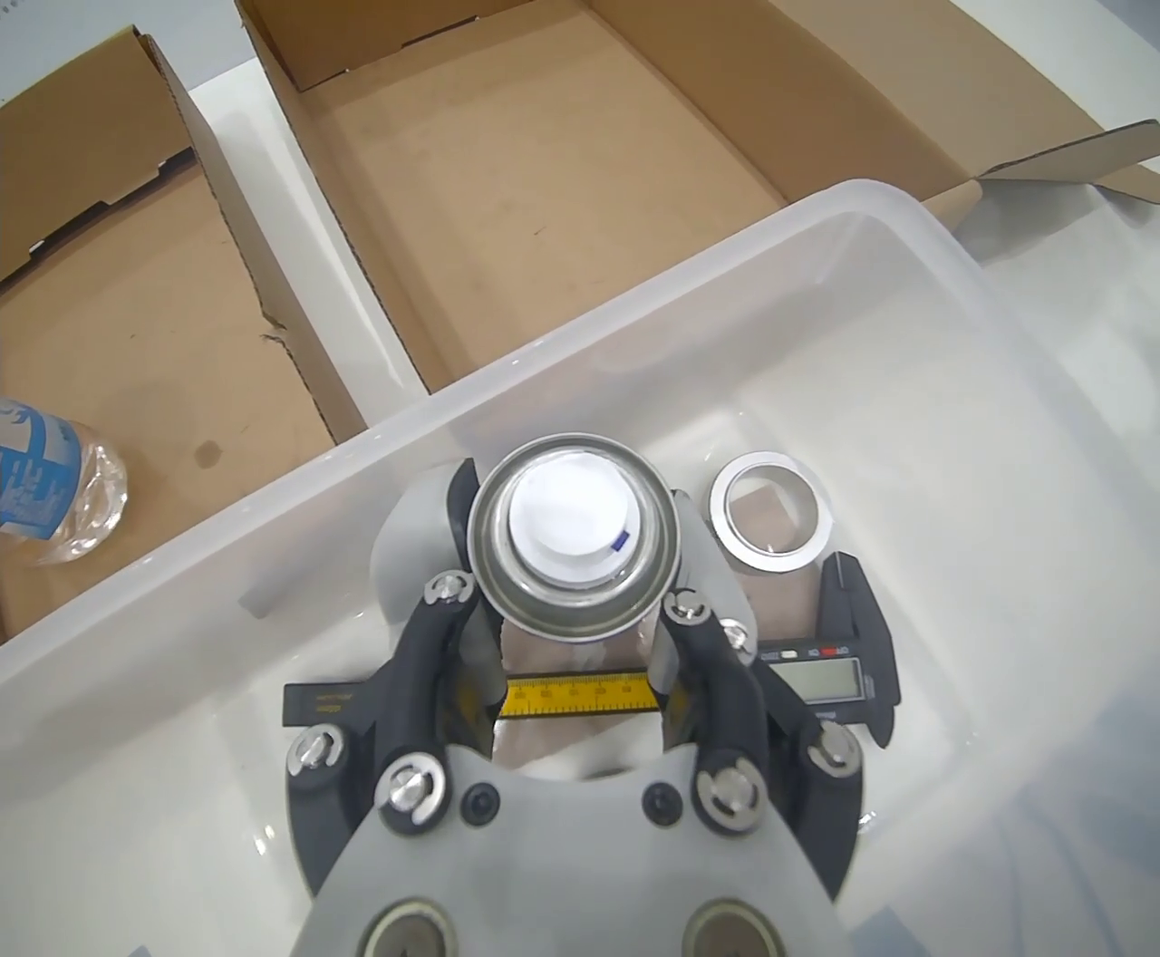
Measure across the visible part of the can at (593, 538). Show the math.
Real size ≈ 4.9 cm
Endpoints: (468, 538), (680, 538)
Size in pixels = 680 - 468 = 212 px
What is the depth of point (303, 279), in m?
0.226
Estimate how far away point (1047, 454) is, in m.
0.108
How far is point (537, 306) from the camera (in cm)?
21.5
